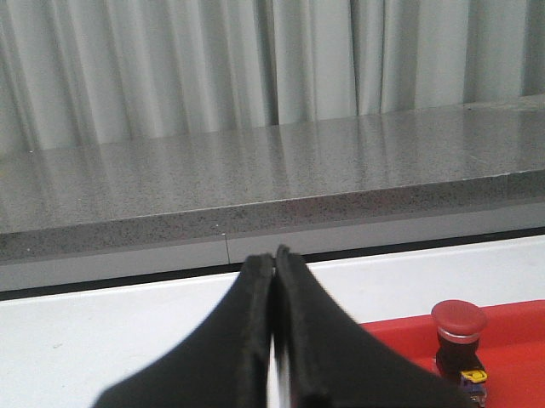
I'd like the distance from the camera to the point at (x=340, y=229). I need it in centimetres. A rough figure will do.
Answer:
Around 57 centimetres
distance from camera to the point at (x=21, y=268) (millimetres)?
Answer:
Around 568 millimetres
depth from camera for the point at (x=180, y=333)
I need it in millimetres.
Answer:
Around 461 millimetres
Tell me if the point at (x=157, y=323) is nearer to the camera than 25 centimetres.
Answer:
No
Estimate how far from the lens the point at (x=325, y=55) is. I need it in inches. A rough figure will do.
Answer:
Around 39 inches
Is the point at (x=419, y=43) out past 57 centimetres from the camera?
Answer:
Yes
